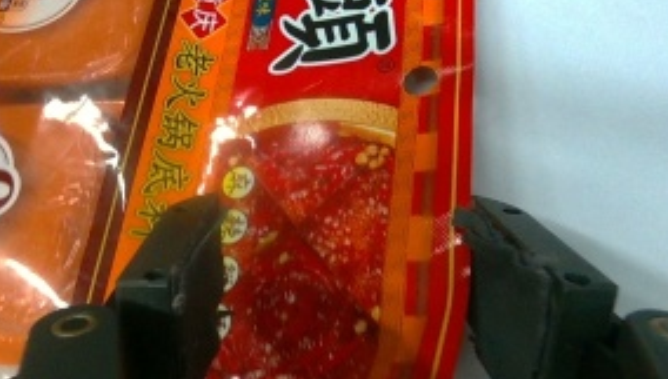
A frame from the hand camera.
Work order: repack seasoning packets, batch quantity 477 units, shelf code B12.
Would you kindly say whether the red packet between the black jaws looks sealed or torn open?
It looks sealed

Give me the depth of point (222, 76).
Approx. 138 millimeters.

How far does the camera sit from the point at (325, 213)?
Approx. 114 millimeters.

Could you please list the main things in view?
Red packet, orange packaging, black gripper jaws, pale surface

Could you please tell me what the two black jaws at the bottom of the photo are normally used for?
Gripping and holding objects

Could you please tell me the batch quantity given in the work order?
477 units

